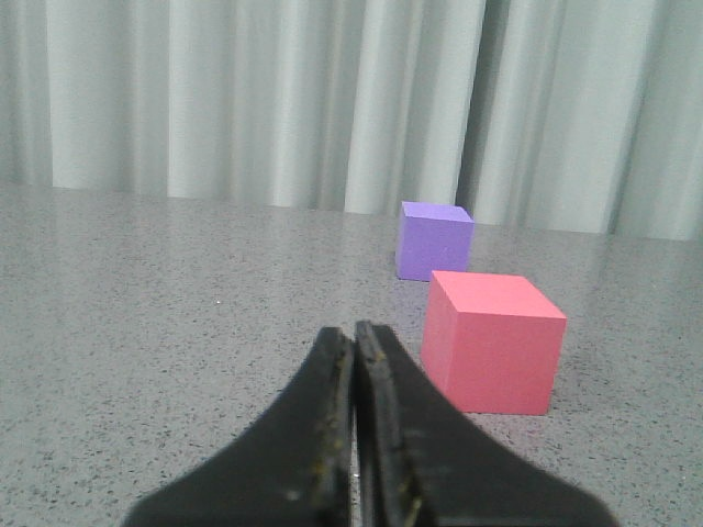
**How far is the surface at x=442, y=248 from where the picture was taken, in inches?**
19

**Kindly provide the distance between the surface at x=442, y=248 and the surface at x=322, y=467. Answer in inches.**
17

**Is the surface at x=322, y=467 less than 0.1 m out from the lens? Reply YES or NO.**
YES

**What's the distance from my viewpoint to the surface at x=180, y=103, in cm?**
67

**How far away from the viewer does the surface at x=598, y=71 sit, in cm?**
69

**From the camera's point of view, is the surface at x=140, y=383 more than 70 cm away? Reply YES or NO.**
NO

